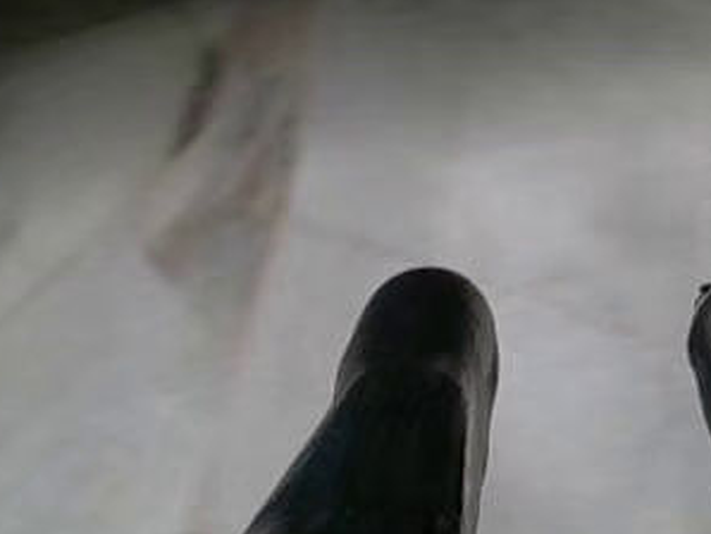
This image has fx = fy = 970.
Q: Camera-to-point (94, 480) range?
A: ~32.2 inches.
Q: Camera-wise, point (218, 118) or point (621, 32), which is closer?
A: Point (621, 32).
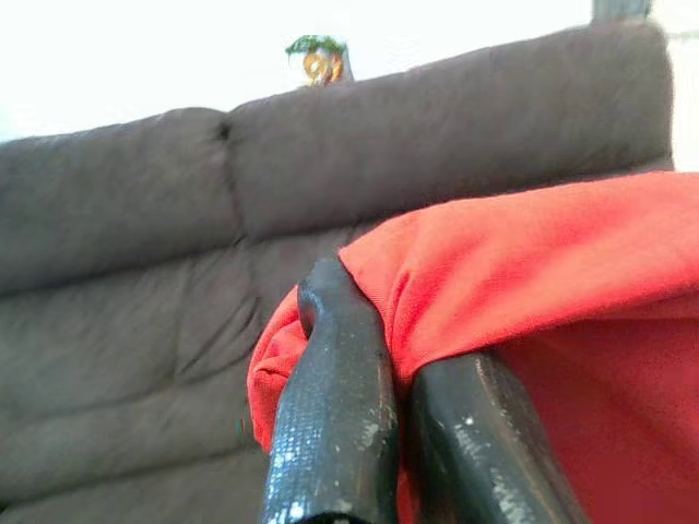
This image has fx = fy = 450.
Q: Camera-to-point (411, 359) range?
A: ~2.6 inches.
